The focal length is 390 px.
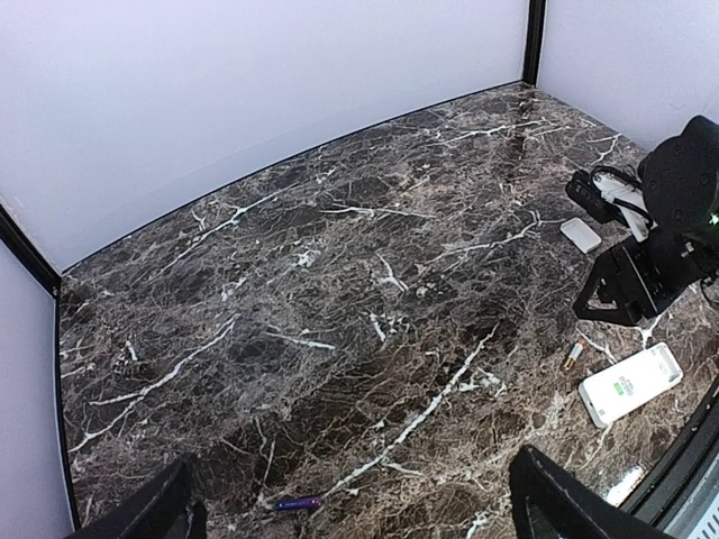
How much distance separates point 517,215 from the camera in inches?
20.41

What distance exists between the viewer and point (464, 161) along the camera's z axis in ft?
2.013

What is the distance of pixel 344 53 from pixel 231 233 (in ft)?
1.238

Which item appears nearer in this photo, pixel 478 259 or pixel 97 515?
pixel 97 515

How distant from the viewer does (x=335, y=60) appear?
0.620 meters

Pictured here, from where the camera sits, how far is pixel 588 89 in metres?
0.735

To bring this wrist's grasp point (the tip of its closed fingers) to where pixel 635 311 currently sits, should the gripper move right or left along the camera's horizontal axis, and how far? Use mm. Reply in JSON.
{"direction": "right", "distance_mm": 228}

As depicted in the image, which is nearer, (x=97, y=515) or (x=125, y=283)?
(x=97, y=515)

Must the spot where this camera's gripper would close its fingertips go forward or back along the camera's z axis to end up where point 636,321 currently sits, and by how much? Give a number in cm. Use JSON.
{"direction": "forward", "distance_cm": 15.8}

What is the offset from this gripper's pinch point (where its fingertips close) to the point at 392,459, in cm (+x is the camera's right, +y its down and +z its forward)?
(3.8, 12.3, 24.0)

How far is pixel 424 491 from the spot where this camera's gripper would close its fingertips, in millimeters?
269

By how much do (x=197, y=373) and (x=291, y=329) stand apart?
12.4 centimetres

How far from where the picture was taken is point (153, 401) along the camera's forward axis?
0.396 metres

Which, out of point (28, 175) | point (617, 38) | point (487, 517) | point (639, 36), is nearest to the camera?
point (487, 517)

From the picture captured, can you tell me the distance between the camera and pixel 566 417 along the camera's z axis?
0.329 m

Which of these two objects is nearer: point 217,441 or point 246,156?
point 217,441

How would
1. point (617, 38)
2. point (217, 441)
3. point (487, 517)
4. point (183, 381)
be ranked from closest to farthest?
point (487, 517) < point (217, 441) < point (183, 381) < point (617, 38)

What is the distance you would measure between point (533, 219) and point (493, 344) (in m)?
0.219

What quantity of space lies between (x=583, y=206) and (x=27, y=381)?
706mm

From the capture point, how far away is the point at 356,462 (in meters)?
0.335

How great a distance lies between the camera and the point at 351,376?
0.395 metres

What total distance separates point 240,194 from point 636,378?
2.046 feet

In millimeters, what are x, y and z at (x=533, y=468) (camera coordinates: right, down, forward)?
(45, 48, 78)

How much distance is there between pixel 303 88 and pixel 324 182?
0.184 meters

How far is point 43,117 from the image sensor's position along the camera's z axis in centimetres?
42.2

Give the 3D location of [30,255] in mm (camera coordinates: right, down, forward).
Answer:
(-555, -27, 511)

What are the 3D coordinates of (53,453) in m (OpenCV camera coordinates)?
(-0.401, 0.246, 0.373)
